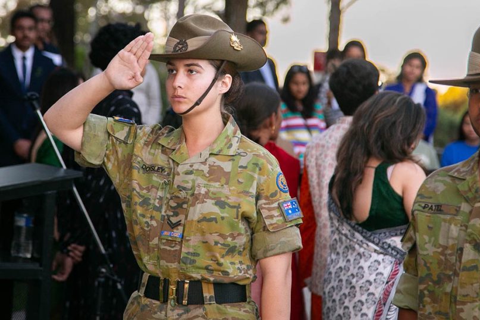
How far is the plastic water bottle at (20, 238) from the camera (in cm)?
438.7
